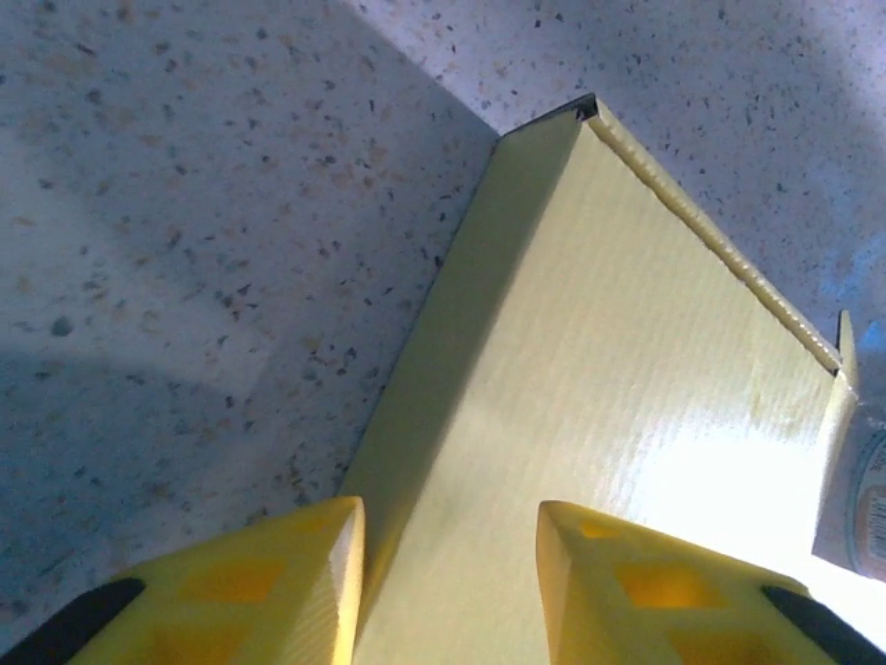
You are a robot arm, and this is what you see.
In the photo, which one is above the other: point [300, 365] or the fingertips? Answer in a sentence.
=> In the photo, point [300, 365] is above the fingertips.
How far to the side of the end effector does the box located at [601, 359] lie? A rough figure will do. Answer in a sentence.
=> With respect to the gripper tips, the lateral displacement of the box located at [601, 359] is 3 centimetres to the right.
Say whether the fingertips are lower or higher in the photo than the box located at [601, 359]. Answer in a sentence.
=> In the photo, the fingertips appear lower than the box located at [601, 359].
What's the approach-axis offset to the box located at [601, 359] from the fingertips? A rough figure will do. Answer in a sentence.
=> Looking down the gripper's axis, the fingertips are behind the box located at [601, 359] by 3 centimetres.
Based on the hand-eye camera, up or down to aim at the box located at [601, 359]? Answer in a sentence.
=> In image space, the end effector points at the box located at [601, 359] after moving up.
